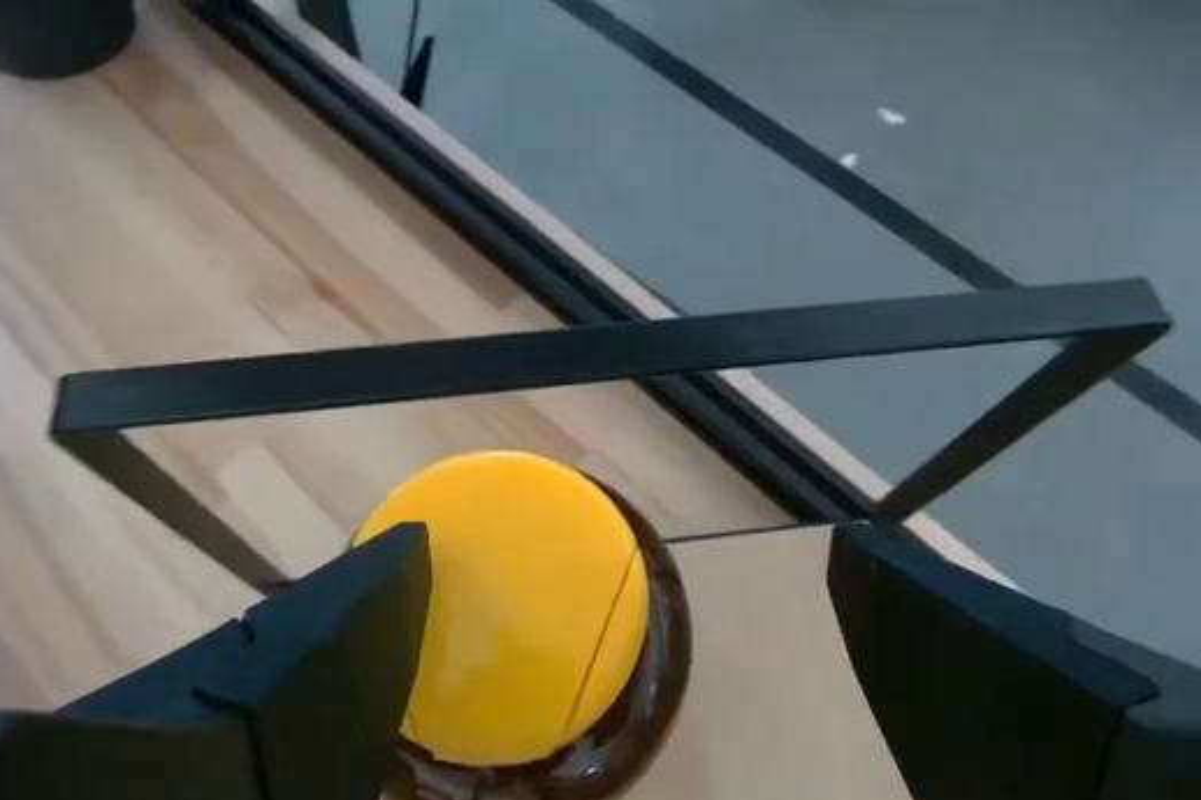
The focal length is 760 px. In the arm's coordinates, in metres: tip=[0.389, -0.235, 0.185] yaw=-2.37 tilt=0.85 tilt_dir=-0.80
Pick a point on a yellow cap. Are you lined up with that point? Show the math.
Yellow cap: at (504, 608)
Going straight down, the gripper lands at: (633, 567)
Gap right in the picture ≈ -0.020 m
Gap up in the picture ≈ -0.006 m
Picture right, in the arm's axes = (cos(yaw), sin(yaw)) = (cos(-2.37), sin(-2.37)) = (-0.717, -0.697)
Picture up, in the arm's axes = (-sin(yaw), cos(yaw)) = (0.697, -0.717)
Move = gap right × picture right + gap up × picture up = -0.020 × (-0.717, -0.697) + (-0.006) × (0.697, -0.717) = (0.010, 0.018) m
Target = tip + move = (0.389, -0.235) + (0.010, 0.018) = (0.399, -0.217) m
Length of the move = √(0.010² + 0.018²) = 0.021 m
Lined up (within 0.02 m)? 0.021 ≥ 0.02, so no
